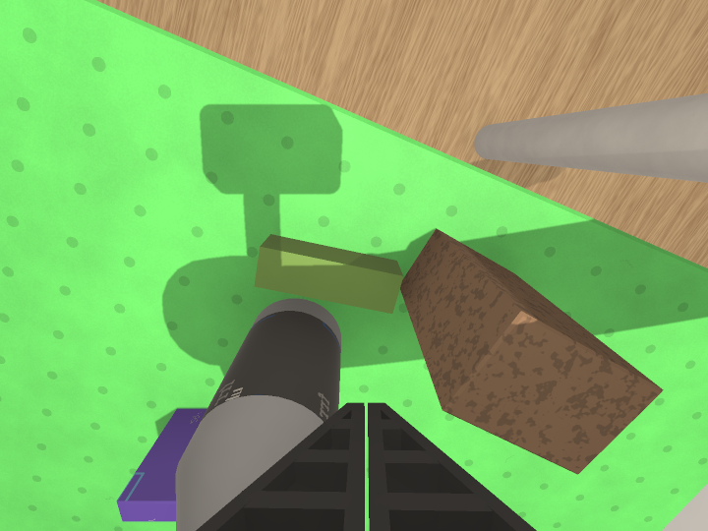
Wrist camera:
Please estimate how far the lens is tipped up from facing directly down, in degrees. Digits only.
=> 19
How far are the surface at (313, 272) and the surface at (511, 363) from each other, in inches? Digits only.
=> 3.6
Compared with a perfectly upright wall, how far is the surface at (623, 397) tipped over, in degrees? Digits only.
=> 90
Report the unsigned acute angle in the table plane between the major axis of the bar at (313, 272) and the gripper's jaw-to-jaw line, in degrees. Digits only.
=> 14
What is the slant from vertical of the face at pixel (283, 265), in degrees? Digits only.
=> 90
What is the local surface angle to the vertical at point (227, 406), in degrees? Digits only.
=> 0
